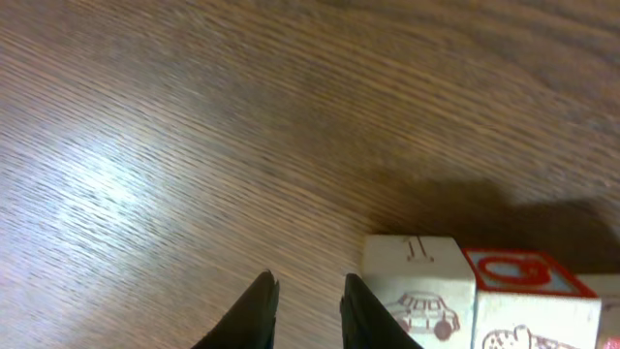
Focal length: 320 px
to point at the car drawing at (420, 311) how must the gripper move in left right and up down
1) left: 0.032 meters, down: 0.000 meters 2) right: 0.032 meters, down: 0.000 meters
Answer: 2)
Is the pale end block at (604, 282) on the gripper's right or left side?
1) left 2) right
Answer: 2)
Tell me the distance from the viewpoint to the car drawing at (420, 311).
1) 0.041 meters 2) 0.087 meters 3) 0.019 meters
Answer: 2)
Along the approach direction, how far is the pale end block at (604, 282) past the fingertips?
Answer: 0.006 meters.
